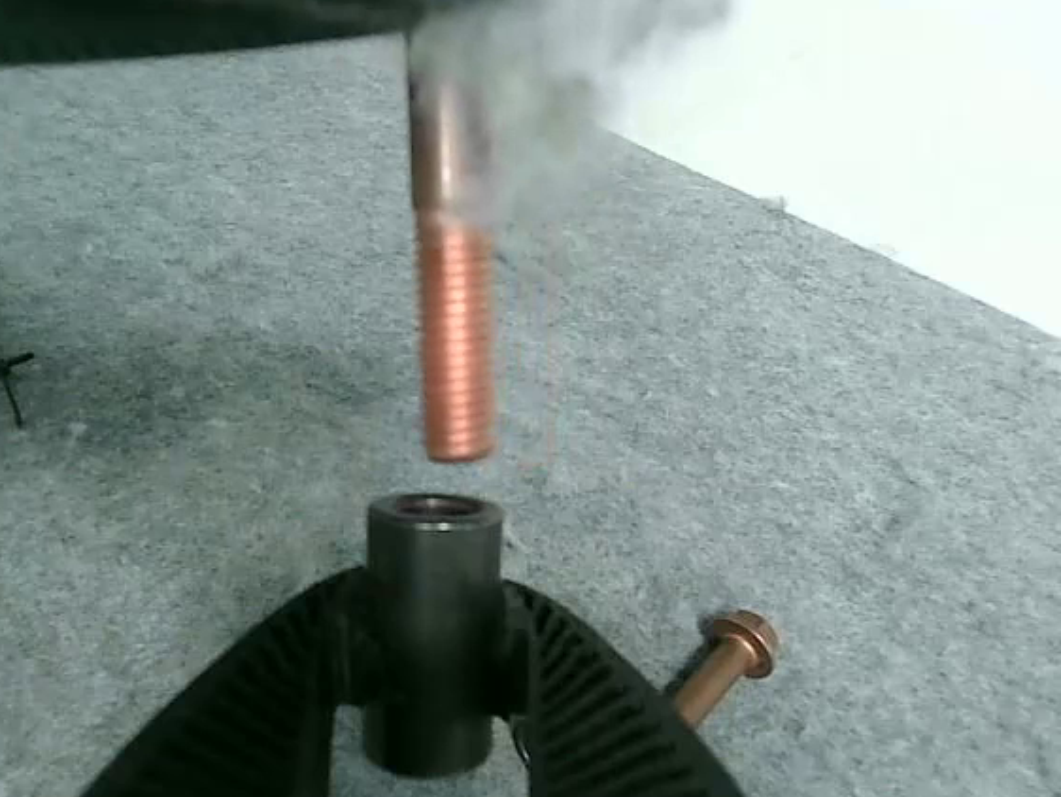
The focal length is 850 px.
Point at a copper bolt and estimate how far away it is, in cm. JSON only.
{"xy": [748, 641], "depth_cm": 22.6}
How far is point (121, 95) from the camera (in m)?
0.458
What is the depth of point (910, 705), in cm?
23.0
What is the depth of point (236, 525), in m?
0.246
